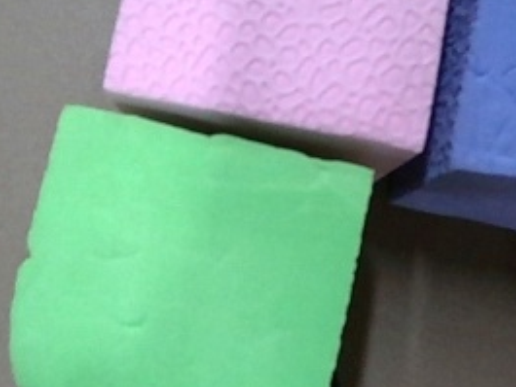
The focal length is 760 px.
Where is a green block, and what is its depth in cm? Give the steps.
Position in the image: (185, 279)
Edges: (18, 275), (338, 344)
Span in the image = sqrt((338 - 18)**2 + (344 - 275)**2) = 327 px
Physical span ~ 5.7 cm
Distance from the camera = focal length * physical span / span in the image = 760 * 5.7 / 327 = 13.2 cm
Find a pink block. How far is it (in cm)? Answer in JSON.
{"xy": [287, 2], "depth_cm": 13.9}
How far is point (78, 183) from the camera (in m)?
0.14
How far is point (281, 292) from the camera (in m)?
0.13
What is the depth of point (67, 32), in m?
0.20
